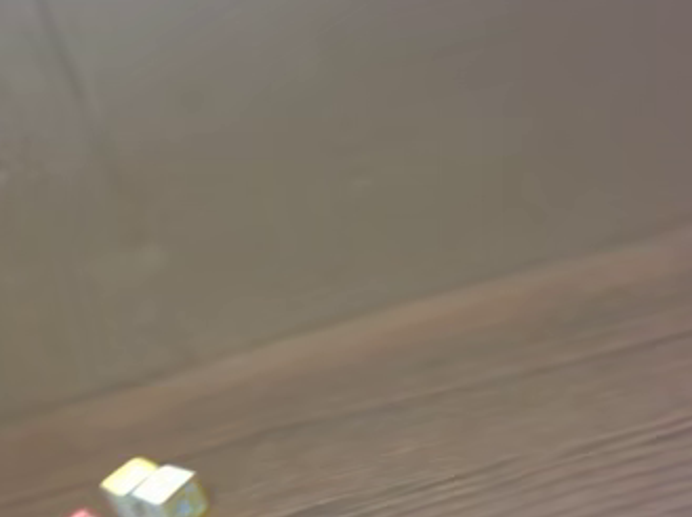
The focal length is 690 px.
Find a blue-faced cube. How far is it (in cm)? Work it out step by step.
Position in the image: (171, 494)
Edges: (146, 513), (200, 485)
Span in pixels = √((200 − 146)² + (513 − 485)²) = 61 px
Actual span ≈ 3.8 cm
Distance = focal length × actual span ÷ span in pixels = 690 × 3.8 ÷ 61 = 43.0 cm
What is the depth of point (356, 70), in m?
0.54
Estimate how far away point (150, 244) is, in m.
0.62
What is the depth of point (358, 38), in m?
0.53
